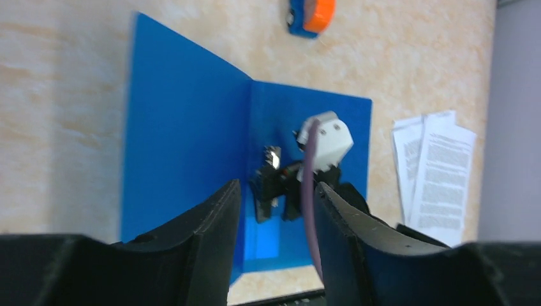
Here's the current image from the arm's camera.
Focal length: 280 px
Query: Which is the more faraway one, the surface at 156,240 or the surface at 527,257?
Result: The surface at 156,240.
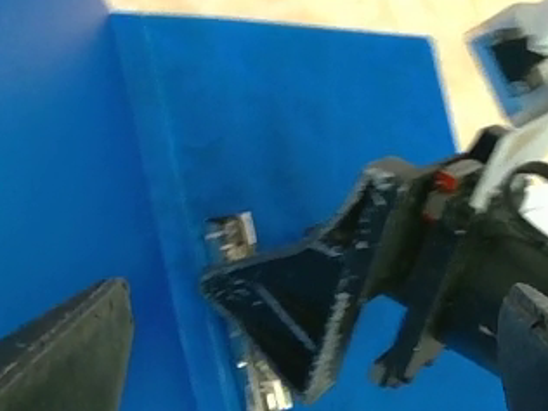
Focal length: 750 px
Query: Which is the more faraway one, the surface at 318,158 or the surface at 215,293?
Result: The surface at 318,158.
